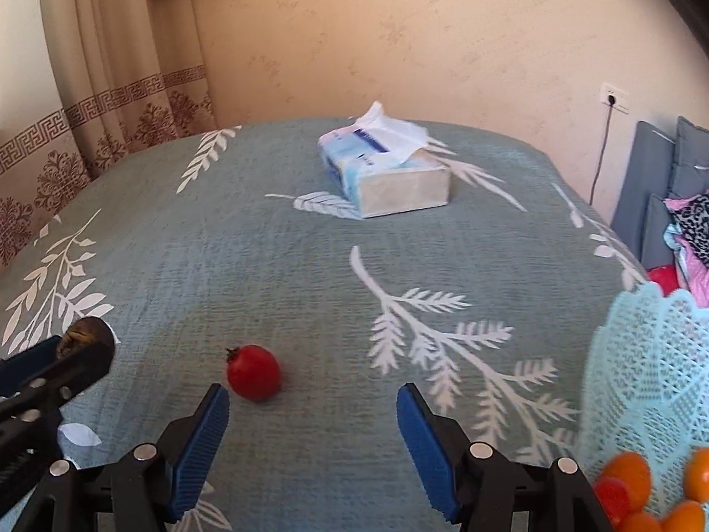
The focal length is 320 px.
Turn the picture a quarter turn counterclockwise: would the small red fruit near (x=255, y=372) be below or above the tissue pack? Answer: below
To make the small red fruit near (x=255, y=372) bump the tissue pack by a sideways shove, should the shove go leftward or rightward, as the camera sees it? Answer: rightward
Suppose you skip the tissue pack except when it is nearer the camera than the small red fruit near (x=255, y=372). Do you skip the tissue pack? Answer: yes
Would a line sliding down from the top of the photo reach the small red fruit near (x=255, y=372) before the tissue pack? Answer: no
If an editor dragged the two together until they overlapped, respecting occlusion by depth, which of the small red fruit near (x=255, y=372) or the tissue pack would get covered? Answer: the tissue pack
